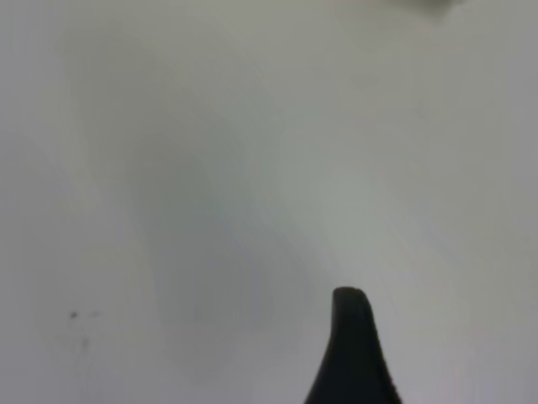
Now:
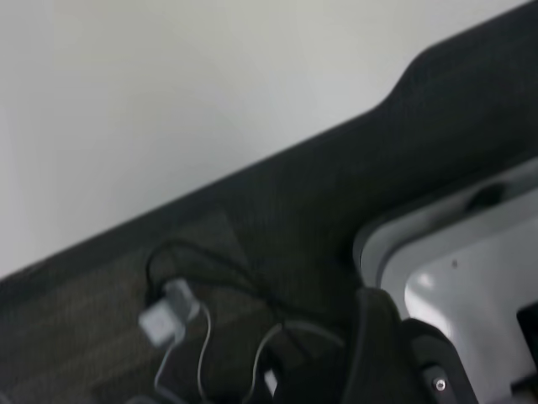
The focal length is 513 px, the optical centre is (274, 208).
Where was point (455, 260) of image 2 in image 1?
out of view
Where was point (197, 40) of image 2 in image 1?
out of view
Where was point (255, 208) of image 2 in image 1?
out of view
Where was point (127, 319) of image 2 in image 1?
out of view
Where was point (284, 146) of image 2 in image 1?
out of view
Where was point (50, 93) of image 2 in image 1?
out of view
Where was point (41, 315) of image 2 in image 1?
out of view
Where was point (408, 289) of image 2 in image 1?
out of view
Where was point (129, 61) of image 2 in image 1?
out of view
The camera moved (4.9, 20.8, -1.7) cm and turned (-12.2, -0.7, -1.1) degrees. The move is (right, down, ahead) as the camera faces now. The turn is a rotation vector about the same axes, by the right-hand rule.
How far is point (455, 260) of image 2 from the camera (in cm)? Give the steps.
Match in image 1: out of view, so can't triangulate
Depth: about 104.1 cm
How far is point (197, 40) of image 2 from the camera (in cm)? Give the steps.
Match in image 1: out of view, so can't triangulate
Depth: about 40.2 cm
